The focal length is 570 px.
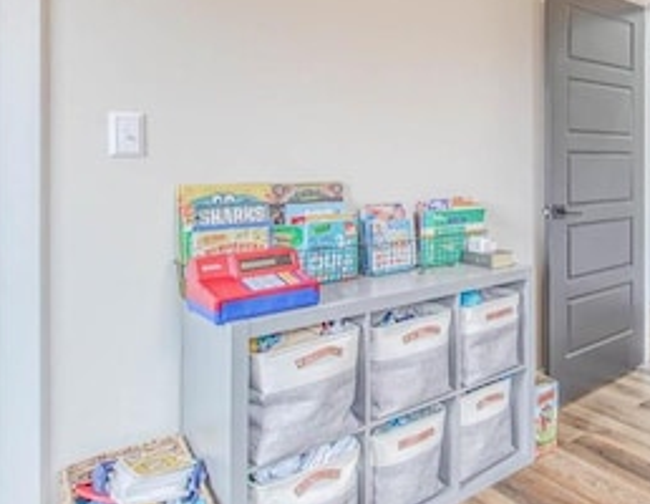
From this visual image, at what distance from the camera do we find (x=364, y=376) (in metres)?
1.73

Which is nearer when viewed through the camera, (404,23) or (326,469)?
(326,469)

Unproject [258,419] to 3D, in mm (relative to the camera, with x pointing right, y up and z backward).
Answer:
(-138, -394, -1557)

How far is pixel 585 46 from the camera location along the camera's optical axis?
95.6 inches

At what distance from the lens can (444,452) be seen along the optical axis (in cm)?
199

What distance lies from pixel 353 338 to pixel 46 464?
2.75 feet

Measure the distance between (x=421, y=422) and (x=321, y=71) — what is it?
1.20 meters

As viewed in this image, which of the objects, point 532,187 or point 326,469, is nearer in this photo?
point 326,469

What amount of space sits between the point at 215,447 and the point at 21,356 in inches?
20.7

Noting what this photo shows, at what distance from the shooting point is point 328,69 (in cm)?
194

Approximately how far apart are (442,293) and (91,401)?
3.37 feet

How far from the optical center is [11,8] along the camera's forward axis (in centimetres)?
146

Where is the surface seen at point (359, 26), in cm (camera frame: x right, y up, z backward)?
(14, 84, -198)

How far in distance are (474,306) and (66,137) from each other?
1315 mm

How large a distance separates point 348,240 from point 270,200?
0.94ft

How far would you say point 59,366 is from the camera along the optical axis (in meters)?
1.70

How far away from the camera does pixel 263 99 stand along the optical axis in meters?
1.83

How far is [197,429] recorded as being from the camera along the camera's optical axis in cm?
173

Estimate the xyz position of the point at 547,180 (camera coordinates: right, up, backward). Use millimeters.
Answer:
(1022, 338, -2405)

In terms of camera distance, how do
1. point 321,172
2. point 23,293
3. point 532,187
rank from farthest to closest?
point 532,187
point 321,172
point 23,293

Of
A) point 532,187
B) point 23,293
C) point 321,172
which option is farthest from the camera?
point 532,187

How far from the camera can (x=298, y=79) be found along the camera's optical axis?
1.88 m

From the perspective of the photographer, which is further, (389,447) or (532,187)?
(532,187)
